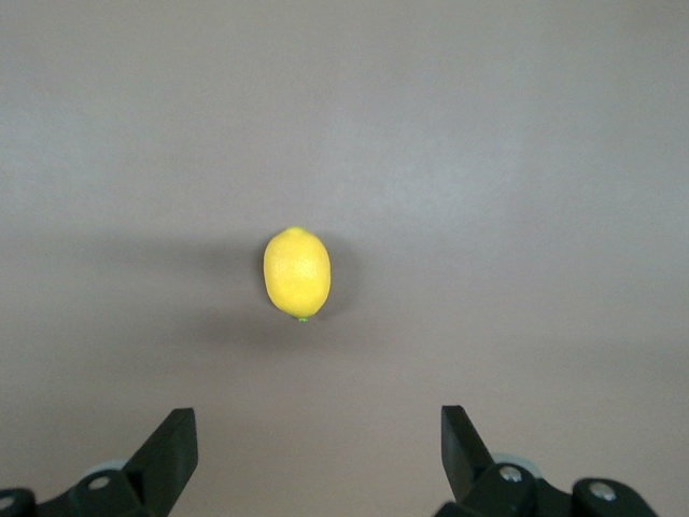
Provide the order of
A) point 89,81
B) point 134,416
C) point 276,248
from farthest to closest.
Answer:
point 134,416
point 89,81
point 276,248

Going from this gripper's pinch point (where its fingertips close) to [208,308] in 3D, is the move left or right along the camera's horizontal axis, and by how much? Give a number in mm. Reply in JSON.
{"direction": "left", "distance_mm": 128}

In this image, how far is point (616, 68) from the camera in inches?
15.61

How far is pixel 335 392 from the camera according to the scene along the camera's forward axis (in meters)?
0.428

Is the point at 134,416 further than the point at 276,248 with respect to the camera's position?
Yes

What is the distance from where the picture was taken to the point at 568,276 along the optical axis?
0.419 meters

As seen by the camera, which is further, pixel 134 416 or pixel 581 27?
pixel 134 416

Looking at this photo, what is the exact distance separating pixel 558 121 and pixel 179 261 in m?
0.394

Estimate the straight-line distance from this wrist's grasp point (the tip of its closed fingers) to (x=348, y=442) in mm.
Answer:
301

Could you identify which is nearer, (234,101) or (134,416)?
(234,101)

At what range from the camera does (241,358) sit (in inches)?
16.61

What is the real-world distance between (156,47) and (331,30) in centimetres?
16.4

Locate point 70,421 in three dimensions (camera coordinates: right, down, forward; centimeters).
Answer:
(-28.5, 16.6, 42.5)

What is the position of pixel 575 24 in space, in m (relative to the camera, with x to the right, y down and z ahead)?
(0.216, -0.224, 0.391)

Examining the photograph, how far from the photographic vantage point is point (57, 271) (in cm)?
40.8

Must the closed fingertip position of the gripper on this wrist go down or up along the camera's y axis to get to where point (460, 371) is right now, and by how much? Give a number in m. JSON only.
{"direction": "down", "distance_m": 0.054}

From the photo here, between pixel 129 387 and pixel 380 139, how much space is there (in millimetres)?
354

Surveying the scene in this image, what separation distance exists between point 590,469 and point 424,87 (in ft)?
1.425

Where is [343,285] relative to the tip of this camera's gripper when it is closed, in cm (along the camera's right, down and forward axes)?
(0.8, -3.4, 25.2)

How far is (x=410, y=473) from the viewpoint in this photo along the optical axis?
440 mm

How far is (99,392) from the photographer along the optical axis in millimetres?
423

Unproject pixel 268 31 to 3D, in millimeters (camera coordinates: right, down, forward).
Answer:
(-73, -214, 387)

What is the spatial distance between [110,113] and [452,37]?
332mm

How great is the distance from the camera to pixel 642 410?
0.437 meters

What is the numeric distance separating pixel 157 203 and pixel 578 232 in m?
0.416

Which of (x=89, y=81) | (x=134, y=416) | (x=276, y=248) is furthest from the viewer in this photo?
(x=134, y=416)

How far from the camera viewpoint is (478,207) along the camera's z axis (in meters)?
0.409
